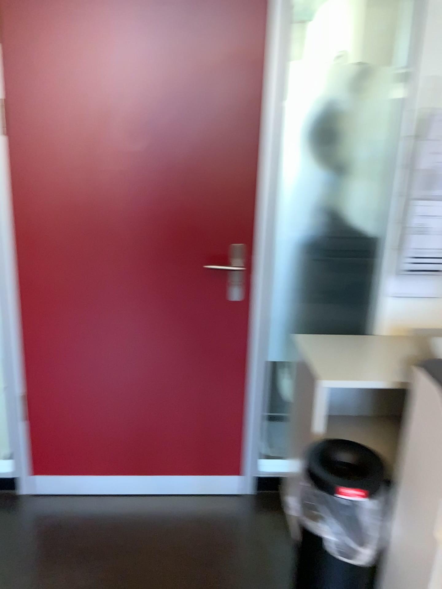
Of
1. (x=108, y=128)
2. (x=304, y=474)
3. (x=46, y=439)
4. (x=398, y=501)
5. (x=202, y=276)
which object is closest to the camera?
(x=398, y=501)

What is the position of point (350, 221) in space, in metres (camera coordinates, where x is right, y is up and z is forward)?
(0.52, 0.27, 1.98)

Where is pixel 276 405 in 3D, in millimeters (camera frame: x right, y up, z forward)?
(241, -503, 2119)

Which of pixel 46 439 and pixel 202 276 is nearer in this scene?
pixel 202 276

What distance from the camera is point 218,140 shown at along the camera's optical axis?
1.78 m

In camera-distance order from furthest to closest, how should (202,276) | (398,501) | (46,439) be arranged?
(46,439)
(202,276)
(398,501)

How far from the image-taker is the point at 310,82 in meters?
1.75

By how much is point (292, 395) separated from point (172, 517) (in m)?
0.73

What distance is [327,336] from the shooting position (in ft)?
6.24

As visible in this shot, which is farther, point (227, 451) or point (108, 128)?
point (227, 451)

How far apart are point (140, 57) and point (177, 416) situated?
1.40 m

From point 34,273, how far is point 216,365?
2.65 feet

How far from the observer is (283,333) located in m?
2.00

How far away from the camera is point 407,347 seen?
181cm

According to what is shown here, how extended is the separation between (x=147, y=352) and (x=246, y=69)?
1.13 meters

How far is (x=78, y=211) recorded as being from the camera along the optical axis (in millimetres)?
1847

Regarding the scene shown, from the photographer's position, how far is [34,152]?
1789 millimetres

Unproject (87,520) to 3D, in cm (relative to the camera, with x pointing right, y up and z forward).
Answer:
(-54, -94, 201)

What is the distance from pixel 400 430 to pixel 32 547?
150cm

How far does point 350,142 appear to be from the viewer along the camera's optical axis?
1.90 meters

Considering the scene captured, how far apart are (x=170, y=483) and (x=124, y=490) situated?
0.20 metres

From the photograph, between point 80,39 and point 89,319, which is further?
point 89,319

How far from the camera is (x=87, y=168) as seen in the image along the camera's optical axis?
1.80 meters
